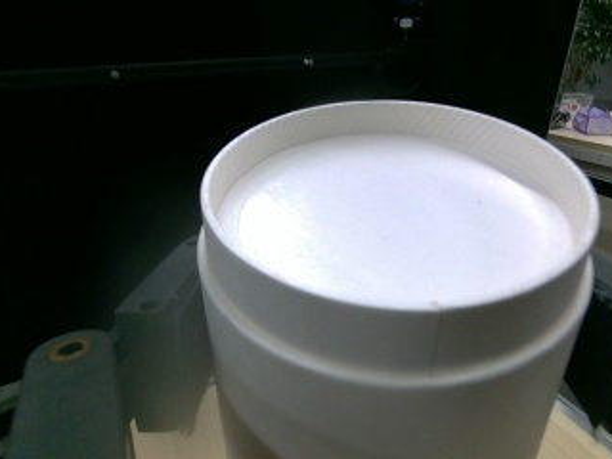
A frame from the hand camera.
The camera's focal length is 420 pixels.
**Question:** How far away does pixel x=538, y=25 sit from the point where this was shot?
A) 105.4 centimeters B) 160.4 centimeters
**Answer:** A

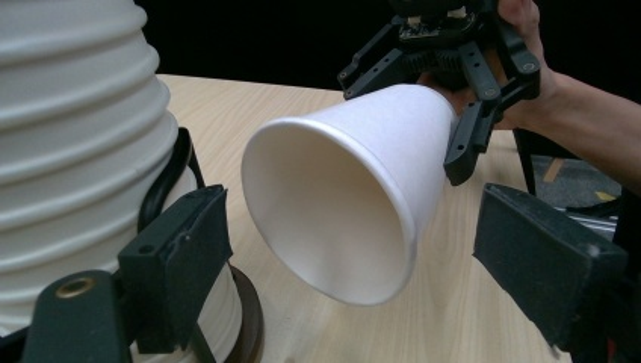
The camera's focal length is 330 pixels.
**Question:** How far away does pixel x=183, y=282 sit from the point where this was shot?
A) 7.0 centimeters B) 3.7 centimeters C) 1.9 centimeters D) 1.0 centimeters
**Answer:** A

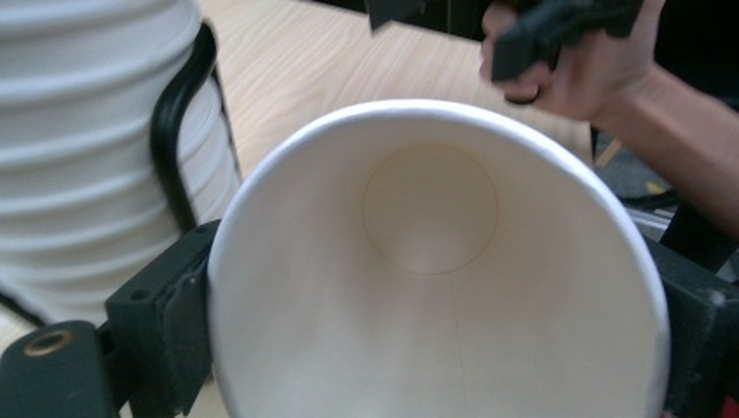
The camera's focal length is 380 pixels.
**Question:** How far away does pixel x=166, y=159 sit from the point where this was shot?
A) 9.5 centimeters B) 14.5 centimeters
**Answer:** A

